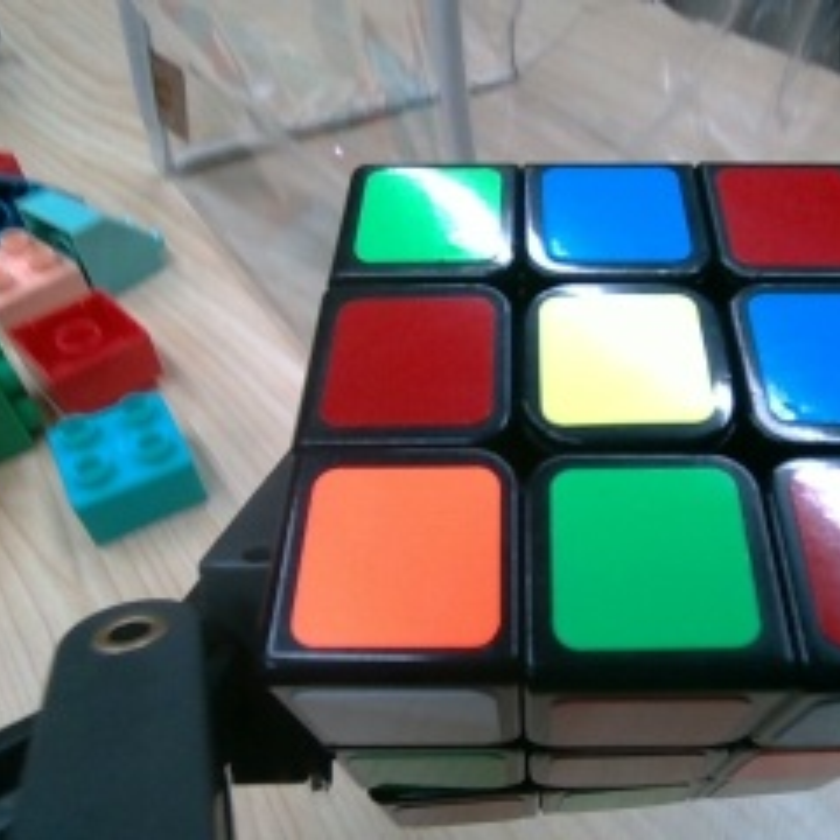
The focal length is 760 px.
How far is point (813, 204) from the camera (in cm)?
8.6
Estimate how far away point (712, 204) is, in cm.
8.6
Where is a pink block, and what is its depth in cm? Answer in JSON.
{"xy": [15, 281], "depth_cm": 25.5}
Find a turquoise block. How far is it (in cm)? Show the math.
Position in the image: (124, 460)
Edge pixels: (102, 414), (150, 523)
Apparent size = √((150 − 102)² + (523 − 414)²) = 119 px
Physical size ≈ 3.5 cm
Depth = focal length × physical size ÷ apparent size = 760 × 3.5 ÷ 119 = 22.4 cm
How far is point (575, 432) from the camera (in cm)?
7.0
